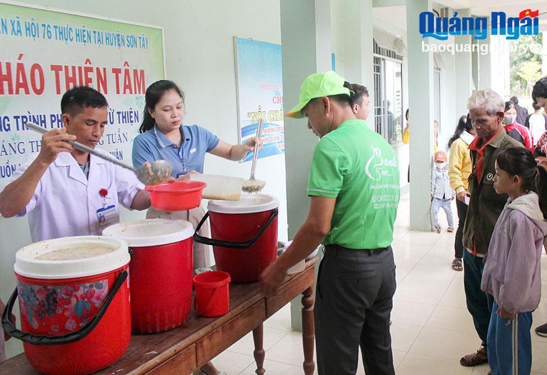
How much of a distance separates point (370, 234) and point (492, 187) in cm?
110

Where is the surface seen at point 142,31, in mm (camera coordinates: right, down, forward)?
(-846, -1008, 3223)

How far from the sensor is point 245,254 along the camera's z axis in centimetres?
183

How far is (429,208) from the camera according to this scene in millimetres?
6258

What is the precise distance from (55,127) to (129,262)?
5.43 feet

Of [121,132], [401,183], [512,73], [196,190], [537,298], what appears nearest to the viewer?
[196,190]

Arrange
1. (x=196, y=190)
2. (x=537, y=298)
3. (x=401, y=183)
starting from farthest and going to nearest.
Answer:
1. (x=401, y=183)
2. (x=537, y=298)
3. (x=196, y=190)

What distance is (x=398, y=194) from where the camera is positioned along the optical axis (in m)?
1.98

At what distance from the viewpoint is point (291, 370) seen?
2910mm

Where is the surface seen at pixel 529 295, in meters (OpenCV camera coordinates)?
(1.16, 0.48, 2.25)

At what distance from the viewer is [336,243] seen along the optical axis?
6.21ft

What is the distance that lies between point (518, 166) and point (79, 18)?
7.96ft

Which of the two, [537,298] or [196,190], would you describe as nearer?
[196,190]

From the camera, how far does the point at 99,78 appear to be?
2.92 metres

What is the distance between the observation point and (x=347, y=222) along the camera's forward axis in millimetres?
1854

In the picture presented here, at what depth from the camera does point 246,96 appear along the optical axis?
442 centimetres

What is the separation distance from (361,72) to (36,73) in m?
4.12

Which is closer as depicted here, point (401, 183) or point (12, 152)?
point (12, 152)

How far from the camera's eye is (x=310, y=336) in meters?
2.60

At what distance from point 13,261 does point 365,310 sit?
5.93 feet

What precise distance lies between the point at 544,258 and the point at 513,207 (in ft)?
10.5

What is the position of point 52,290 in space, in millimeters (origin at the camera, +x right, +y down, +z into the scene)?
(-512, 239, 1155)

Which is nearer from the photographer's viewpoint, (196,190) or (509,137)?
(196,190)
